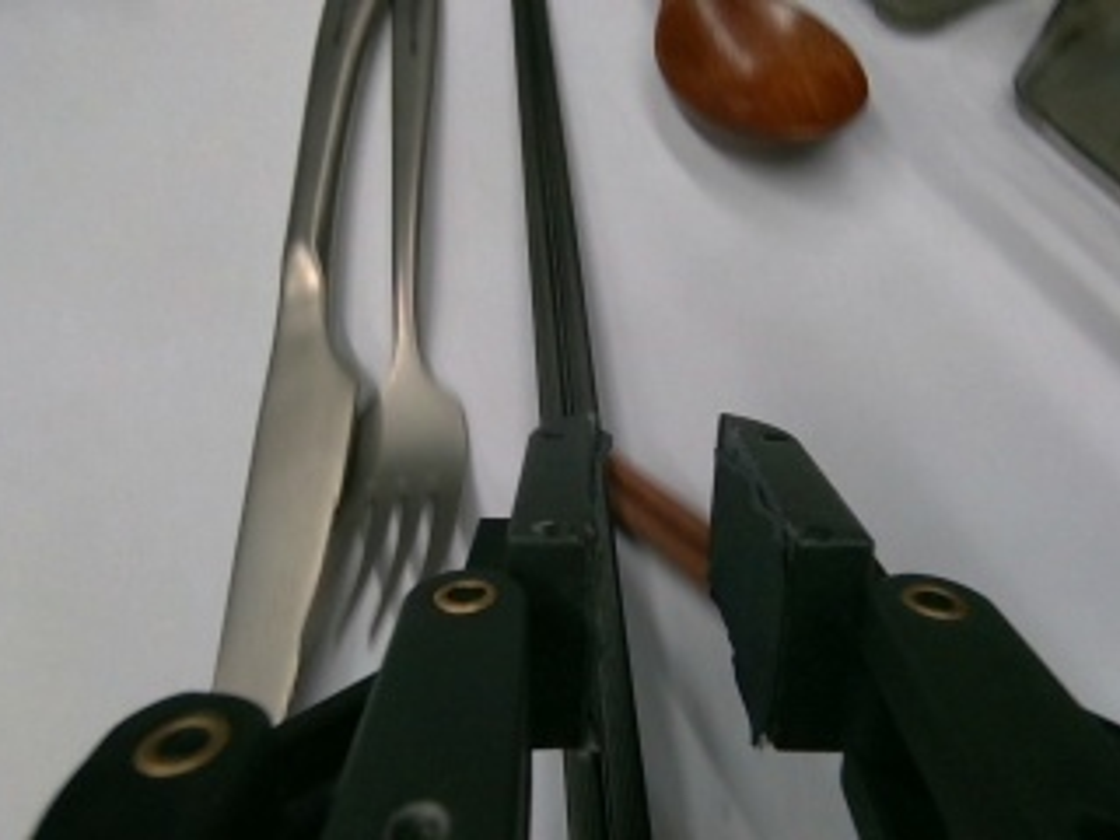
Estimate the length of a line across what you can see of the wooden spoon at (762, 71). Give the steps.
Real size ≈ 4.4 cm
Edge pixels: (663, 71), (862, 71)
Size in pixels = 862 - 663 = 199 px
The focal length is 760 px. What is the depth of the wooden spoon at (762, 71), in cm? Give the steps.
Distance from the camera = focal length × real size / size in pixels = 760 × 4.4 / 199 = 16.8 cm
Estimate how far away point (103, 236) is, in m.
0.179
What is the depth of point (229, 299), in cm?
16.8
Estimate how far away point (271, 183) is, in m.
0.183
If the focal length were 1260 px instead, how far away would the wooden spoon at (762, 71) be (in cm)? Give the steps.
Distance from the camera = focal length × real size / size in pixels = 1260 × 4.4 / 199 = 27.9 cm
